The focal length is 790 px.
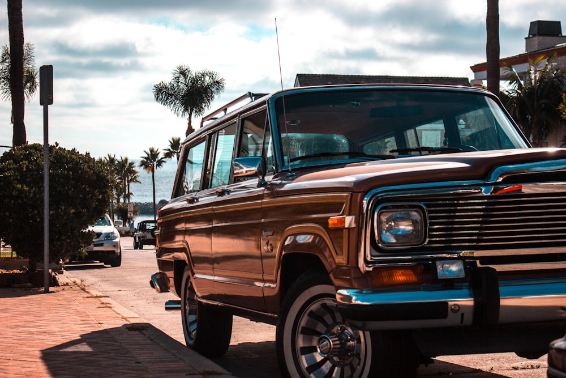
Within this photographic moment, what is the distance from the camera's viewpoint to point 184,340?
8.48 metres

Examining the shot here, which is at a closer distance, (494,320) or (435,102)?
(494,320)

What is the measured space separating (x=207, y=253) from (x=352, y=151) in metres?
1.92

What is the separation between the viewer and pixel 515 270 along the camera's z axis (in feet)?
13.9

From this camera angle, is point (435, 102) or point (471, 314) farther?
point (435, 102)

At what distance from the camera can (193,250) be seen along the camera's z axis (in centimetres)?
730

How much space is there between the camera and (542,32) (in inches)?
1871

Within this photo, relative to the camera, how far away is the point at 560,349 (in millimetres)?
2676

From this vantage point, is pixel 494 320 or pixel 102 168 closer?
pixel 494 320

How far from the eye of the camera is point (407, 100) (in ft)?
19.5

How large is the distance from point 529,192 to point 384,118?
1.74 m

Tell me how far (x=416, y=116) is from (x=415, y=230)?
179 cm

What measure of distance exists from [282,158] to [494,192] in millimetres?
1839

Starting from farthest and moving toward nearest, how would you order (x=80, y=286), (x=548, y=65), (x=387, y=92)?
(x=548, y=65), (x=80, y=286), (x=387, y=92)

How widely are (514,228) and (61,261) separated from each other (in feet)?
50.8

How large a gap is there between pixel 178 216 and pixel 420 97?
307cm

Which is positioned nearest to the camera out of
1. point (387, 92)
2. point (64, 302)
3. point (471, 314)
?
point (471, 314)

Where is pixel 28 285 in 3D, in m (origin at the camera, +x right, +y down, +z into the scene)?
(-4.66, 1.77, 14.52)

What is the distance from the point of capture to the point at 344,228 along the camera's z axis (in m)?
4.34

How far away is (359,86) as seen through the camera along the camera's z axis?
5.98 meters

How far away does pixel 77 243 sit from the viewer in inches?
593

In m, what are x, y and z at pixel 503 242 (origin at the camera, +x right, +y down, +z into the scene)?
(1.18, 0.28, 4.23)

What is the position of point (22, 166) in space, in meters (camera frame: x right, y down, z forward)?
(-4.73, -0.40, 14.42)
